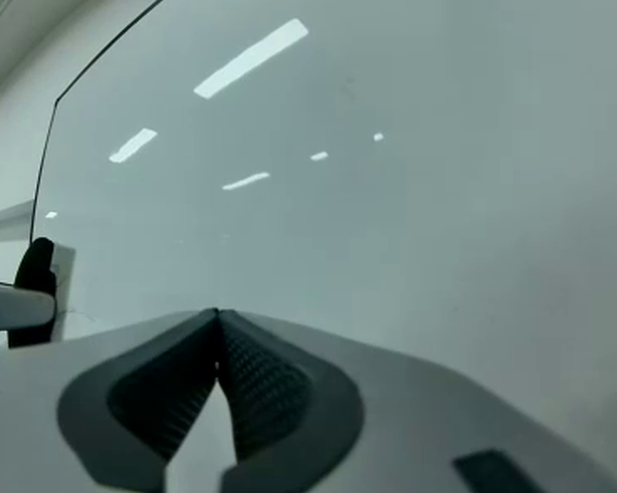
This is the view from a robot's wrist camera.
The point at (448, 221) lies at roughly 7.1 inches from the camera.
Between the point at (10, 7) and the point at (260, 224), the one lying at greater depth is the point at (10, 7).
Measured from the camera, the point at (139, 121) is 11.3 inches away.
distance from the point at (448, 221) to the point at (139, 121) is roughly 15.7 inches
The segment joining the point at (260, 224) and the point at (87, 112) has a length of 20.2 inches.
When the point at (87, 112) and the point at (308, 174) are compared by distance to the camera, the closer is the point at (308, 174).
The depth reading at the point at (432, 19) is 6.9 inches.
